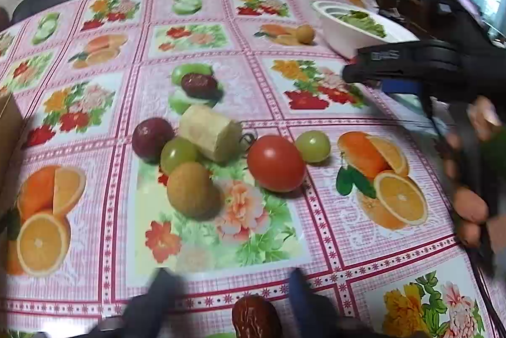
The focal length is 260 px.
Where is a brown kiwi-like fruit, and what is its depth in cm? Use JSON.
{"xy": [194, 190], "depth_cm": 13.3}
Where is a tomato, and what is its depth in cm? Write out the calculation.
Pixel: (276, 162)
Endpoints: (260, 137), (292, 191)
Span in the image = √((292 - 260)² + (191 - 137)²) = 63 px
Actual span ≈ 3.5 cm
Depth = focal length · actual span / span in the image = 260 · 3.5 / 63 = 14.4 cm
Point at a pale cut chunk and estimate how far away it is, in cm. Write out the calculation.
Pixel: (211, 133)
Endpoints: (200, 151), (225, 115)
Span in the image = √((225 - 200)² + (151 - 115)²) = 44 px
Actual span ≈ 2.6 cm
Depth = focal length · actual span / span in the image = 260 · 2.6 / 44 = 15.4 cm
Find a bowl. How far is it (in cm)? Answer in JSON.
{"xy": [343, 36], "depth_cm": 22.3}
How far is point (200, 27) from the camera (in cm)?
29.2
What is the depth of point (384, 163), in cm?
17.2
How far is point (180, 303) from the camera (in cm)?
12.0
